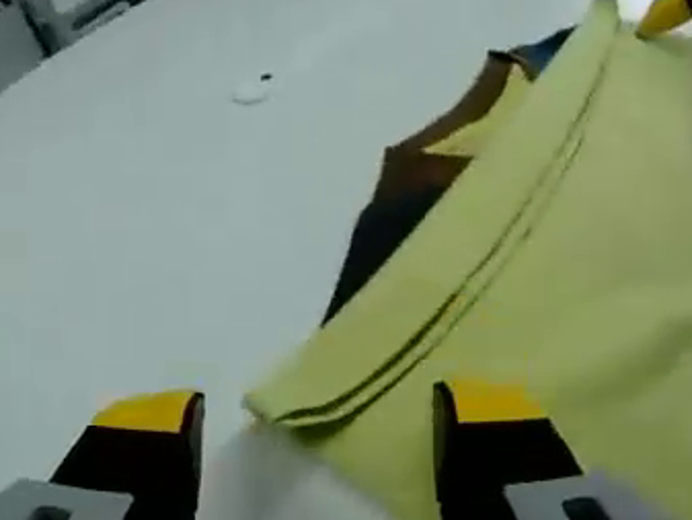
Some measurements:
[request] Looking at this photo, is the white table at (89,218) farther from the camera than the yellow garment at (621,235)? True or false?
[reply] true
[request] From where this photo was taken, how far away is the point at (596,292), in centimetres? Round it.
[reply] That's 14 cm.
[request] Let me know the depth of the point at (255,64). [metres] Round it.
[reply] It's roughly 0.33 m from the lens.
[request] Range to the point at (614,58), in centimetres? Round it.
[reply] It's roughly 23 cm from the lens.
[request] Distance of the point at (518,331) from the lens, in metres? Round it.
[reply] It's 0.14 m away.
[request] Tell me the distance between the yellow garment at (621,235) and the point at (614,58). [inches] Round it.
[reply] I'd say 6 in.
